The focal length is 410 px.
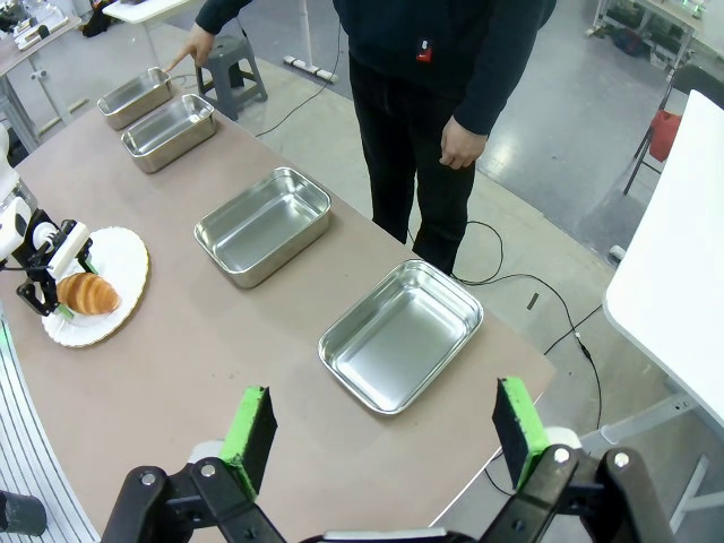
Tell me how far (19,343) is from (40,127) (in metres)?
3.06

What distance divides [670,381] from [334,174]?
178.8 centimetres

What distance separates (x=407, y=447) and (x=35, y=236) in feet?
1.76

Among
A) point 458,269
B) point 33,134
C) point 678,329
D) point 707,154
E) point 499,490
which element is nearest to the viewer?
point 678,329

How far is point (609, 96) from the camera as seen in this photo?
2355 mm

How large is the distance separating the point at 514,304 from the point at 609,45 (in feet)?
10.26

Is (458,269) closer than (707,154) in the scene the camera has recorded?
No

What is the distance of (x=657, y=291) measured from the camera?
55.1 centimetres

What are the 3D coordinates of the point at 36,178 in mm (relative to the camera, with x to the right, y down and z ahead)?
(-787, -245, 743)

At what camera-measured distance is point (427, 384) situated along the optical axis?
443 mm

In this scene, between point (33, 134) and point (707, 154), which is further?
point (33, 134)

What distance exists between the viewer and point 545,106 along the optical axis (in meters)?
2.25

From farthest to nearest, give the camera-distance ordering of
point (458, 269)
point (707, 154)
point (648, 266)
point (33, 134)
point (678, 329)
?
1. point (33, 134)
2. point (458, 269)
3. point (707, 154)
4. point (648, 266)
5. point (678, 329)

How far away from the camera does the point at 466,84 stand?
0.69 m

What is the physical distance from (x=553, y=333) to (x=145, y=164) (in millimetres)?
1450

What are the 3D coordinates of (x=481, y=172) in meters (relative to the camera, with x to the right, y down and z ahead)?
(0.588, -0.531, 1.930)

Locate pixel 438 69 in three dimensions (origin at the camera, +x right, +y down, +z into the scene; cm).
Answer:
(14.1, -39.2, 68.9)

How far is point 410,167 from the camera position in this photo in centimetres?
118.1

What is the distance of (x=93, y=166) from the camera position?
0.74 m

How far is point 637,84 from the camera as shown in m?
2.50

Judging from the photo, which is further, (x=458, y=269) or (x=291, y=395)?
(x=458, y=269)

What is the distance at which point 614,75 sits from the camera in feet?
8.35

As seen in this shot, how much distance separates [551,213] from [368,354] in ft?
5.26
